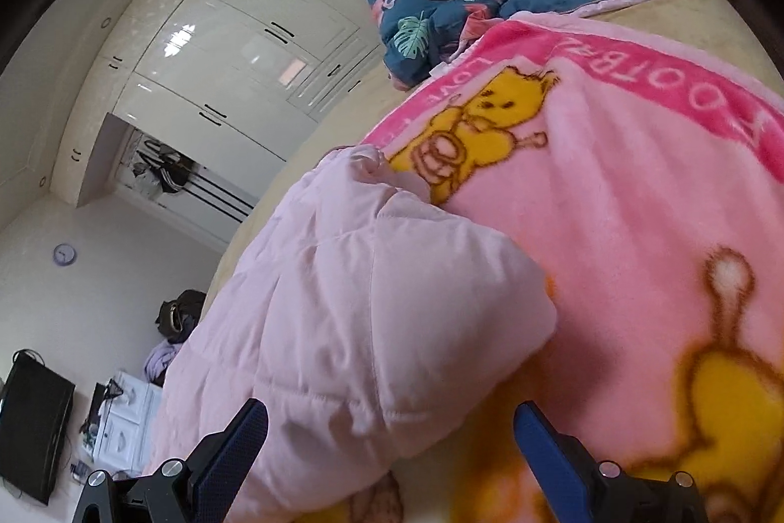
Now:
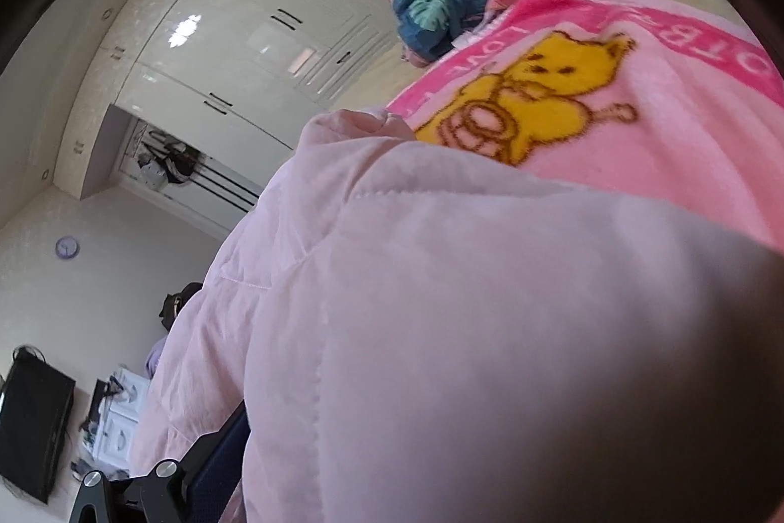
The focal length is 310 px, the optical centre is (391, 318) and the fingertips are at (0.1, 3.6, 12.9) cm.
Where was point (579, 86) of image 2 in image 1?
[513, 119]
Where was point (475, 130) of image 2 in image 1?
[437, 156]
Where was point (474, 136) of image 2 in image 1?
[436, 161]
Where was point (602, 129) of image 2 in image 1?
[521, 154]
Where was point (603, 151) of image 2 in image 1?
[518, 171]
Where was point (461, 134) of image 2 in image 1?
[427, 159]
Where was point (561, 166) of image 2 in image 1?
[490, 183]
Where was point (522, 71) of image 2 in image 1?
[475, 106]
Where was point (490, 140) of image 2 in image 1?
[447, 164]
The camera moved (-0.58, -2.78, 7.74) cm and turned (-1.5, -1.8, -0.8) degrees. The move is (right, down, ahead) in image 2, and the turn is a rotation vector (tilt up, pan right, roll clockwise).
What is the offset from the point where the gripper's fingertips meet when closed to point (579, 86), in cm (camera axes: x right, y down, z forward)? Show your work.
Match in image 1: (513, 119)
Lens distortion: too large to triangulate
Depth by eye ≈ 12.9 cm
Right of the camera ≈ 12.3 cm
Down from the camera ≈ -15.0 cm
From the fingertips = (right, down, depth) − fingertips = (12.3, -15.0, 12.9) − (0.1, 3.6, 12.9) = (12.2, -18.6, 0.0) cm
Would closing now pinch that exact spot? no
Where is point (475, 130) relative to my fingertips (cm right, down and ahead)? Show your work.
Match in image 1: (437, 156)
Lens distortion: too large to triangulate
Depth by eye ≈ 19.6 cm
Right of the camera ≈ 6.3 cm
Down from the camera ≈ -14.2 cm
From the fingertips = (right, down, depth) − fingertips = (6.3, -14.2, 19.6) − (0.1, 3.6, 12.9) = (6.2, -17.8, 6.7) cm
Would closing now pinch that exact spot? no
